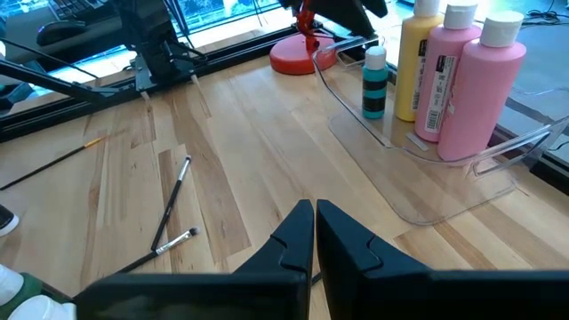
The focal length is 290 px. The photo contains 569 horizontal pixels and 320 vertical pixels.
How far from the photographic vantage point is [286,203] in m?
0.348

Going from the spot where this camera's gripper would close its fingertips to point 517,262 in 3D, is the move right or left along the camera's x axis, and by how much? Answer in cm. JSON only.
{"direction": "right", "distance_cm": 19.6}

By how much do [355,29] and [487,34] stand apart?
0.122 metres

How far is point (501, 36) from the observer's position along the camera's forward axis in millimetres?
245

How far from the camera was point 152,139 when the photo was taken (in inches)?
19.30

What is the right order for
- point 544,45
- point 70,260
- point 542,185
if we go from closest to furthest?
point 542,185 → point 70,260 → point 544,45

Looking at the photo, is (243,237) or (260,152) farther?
(260,152)

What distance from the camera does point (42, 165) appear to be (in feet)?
1.584

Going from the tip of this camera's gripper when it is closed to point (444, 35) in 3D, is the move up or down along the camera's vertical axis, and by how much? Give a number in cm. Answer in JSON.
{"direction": "up", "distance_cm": 14.7}

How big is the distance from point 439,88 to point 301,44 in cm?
36.3

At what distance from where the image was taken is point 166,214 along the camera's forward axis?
359 mm

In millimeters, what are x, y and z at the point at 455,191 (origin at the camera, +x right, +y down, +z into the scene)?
(187, 35, 323)

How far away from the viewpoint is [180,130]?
498 millimetres

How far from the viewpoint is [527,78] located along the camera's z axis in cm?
183.1

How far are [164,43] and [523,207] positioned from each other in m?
0.637

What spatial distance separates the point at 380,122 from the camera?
43.0 centimetres

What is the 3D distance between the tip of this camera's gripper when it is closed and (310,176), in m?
0.265

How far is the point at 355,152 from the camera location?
392 mm

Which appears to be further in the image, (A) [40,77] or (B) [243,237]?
(A) [40,77]

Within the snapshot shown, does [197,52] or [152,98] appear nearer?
[152,98]

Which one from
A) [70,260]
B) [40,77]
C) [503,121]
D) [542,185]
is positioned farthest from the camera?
[40,77]

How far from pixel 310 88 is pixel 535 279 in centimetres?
51.4

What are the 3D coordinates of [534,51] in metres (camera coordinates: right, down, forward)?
(1.749, -0.780, 2.039)

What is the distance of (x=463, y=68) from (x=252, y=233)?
274 mm

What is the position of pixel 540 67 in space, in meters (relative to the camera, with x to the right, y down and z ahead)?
(1.657, -0.617, 1.890)

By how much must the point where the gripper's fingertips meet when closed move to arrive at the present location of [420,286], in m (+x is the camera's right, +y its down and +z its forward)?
(0.007, -0.002, -0.072)

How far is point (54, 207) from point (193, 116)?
0.812 ft
